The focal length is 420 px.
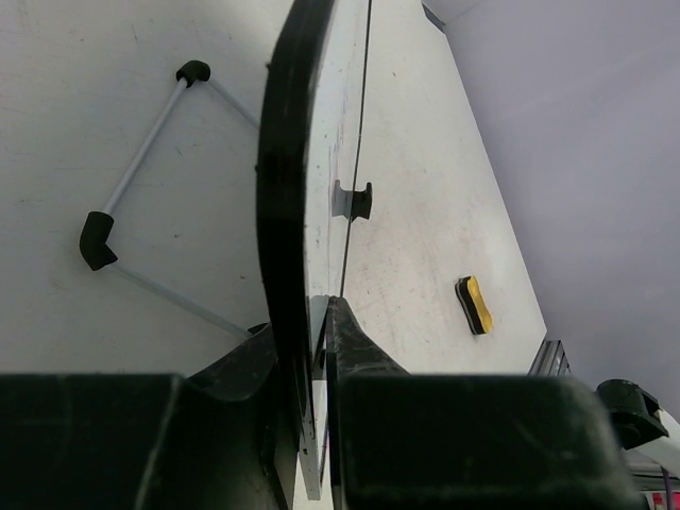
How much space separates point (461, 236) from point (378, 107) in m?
0.225

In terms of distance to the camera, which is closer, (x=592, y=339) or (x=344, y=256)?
(x=344, y=256)

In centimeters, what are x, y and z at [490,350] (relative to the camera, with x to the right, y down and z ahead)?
(21.5, 12.4, 56.4)

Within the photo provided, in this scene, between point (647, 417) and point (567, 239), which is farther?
point (567, 239)

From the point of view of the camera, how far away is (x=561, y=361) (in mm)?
892

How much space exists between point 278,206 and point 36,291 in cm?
14.9

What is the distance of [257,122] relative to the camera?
11.71 inches

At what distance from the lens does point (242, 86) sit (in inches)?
11.76

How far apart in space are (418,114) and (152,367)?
517 mm

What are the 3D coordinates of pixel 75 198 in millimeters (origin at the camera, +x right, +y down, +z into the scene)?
(-115, -27, 186)

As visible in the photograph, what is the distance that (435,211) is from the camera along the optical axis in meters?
0.542

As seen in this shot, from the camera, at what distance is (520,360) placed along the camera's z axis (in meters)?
0.661

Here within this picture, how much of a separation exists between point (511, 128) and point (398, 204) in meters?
0.576

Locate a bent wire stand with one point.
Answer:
(97, 239)

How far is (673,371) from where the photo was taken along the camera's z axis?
0.815 metres

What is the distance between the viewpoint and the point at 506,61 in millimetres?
877

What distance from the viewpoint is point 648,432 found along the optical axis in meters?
0.574

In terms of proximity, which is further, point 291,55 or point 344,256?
point 344,256
